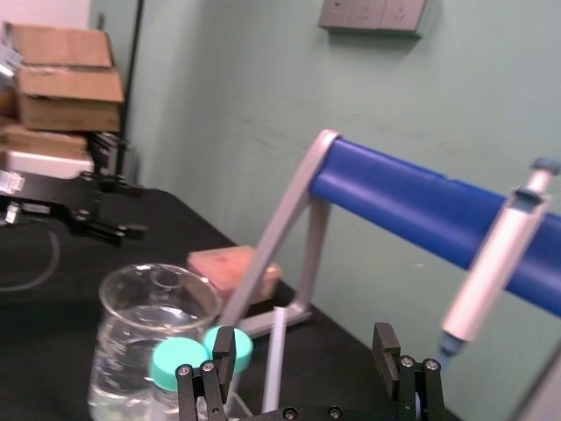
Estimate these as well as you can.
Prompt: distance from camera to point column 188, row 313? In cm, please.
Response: Close to 31.9 cm.

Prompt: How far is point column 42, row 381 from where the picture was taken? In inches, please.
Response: I'd estimate 12.1 in.

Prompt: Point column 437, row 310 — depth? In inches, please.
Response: Estimated at 27.0 in.

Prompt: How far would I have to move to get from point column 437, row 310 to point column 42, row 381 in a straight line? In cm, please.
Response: They're about 64.9 cm apart.

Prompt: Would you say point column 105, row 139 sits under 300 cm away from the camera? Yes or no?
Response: Yes.

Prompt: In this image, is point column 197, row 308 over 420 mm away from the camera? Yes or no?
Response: No.

